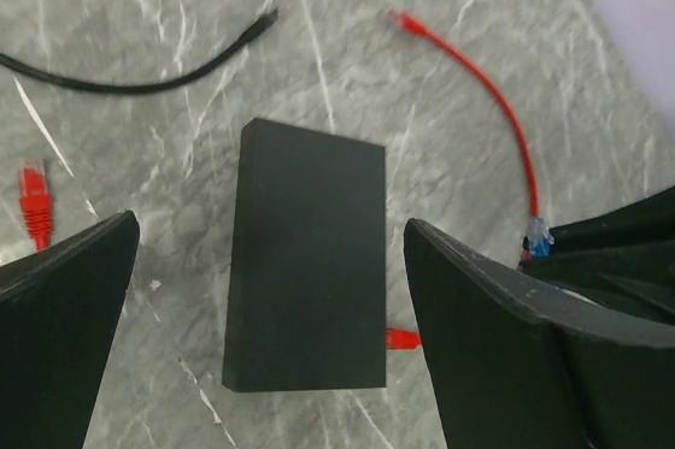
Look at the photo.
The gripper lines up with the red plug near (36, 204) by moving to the left.
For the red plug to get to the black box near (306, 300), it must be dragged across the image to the right.
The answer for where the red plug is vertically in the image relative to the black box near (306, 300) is up.
